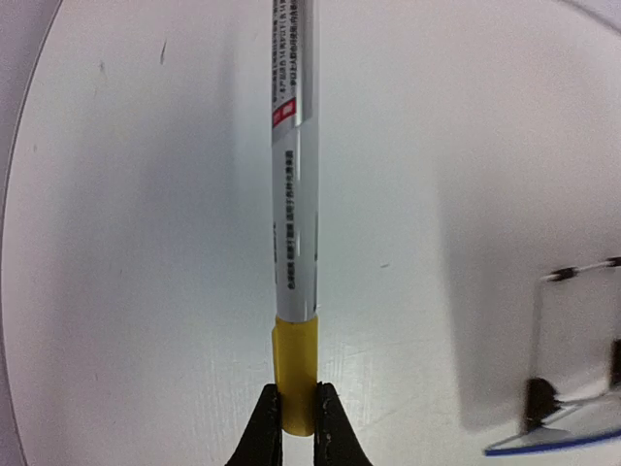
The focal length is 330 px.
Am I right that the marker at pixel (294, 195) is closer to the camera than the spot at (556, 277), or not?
Yes.
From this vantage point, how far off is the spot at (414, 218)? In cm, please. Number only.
25.0
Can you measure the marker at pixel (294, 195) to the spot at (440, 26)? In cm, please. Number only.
32.3
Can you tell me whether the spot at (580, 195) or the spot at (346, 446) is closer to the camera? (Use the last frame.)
spot at (346, 446)
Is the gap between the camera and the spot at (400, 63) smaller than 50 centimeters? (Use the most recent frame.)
Yes.
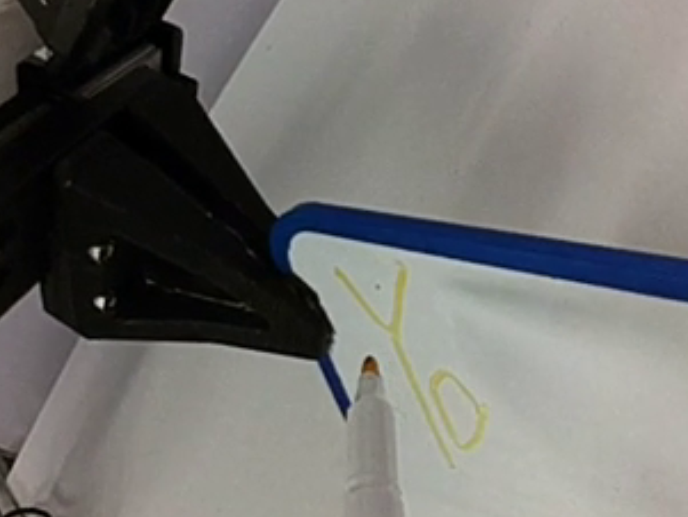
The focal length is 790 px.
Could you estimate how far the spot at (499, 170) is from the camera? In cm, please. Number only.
42.2
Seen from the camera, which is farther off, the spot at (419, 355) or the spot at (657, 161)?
spot at (657, 161)
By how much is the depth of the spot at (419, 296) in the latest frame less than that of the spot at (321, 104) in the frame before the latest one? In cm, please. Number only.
9.0
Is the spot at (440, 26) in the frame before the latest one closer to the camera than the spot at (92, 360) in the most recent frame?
Yes.
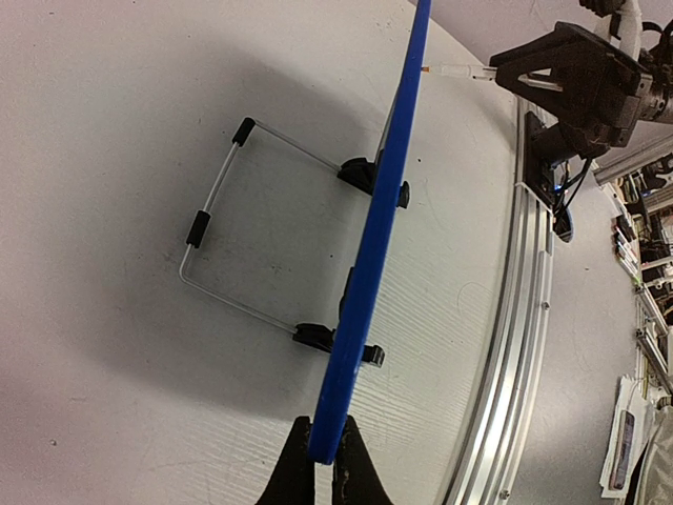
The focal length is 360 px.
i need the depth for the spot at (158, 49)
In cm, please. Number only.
28.7
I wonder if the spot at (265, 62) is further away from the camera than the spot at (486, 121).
No.
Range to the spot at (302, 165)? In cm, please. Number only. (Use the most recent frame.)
31.9
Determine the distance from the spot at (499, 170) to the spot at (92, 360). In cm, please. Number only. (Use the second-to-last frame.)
36.2
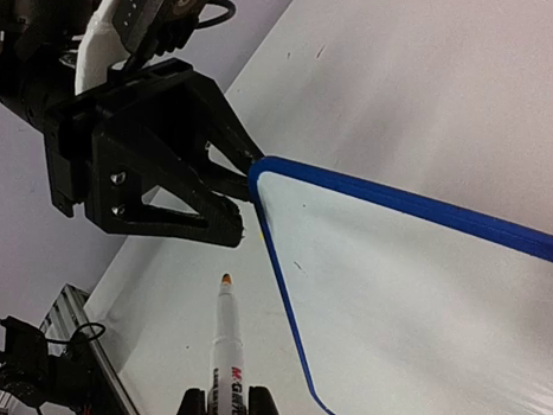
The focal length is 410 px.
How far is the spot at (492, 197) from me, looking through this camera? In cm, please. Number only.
30.8
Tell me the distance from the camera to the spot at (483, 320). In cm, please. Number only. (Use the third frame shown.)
36.3
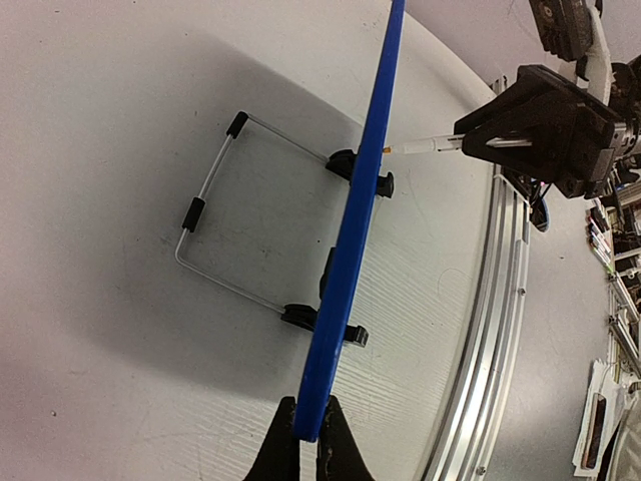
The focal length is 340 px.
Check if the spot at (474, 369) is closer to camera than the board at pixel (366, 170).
No.
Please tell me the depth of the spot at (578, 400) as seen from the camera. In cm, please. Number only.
43.8
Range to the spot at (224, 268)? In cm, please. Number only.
26.1
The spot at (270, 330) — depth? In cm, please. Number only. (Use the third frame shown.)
26.1
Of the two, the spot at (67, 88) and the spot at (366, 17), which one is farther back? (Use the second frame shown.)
spot at (366, 17)
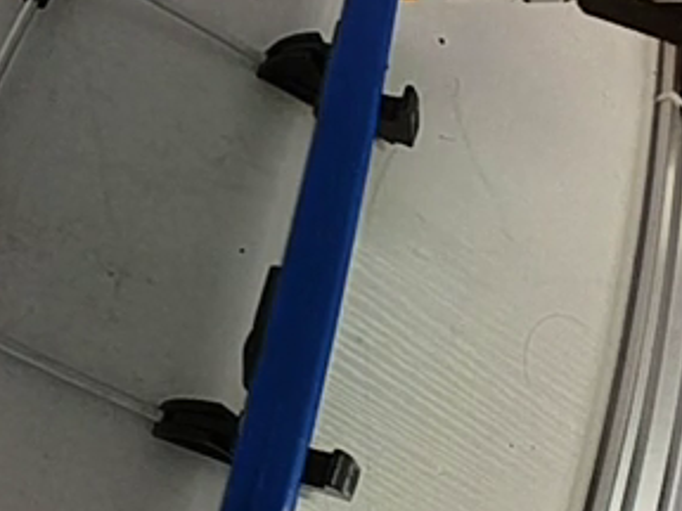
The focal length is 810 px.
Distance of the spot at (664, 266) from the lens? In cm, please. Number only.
44.4
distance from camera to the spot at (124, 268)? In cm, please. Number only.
27.6
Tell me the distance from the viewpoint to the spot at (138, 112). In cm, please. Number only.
29.7
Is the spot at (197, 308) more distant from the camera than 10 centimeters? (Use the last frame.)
Yes.
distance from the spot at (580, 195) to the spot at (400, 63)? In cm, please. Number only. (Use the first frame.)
24.2
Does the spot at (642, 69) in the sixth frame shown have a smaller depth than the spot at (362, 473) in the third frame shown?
No.
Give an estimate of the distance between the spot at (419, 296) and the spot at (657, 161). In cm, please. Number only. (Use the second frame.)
24.0
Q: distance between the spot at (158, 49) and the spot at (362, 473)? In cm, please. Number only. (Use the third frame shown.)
36.9
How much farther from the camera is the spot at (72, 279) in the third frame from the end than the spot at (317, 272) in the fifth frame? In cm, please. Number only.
30.6
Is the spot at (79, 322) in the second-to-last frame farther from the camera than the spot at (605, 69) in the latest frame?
No.
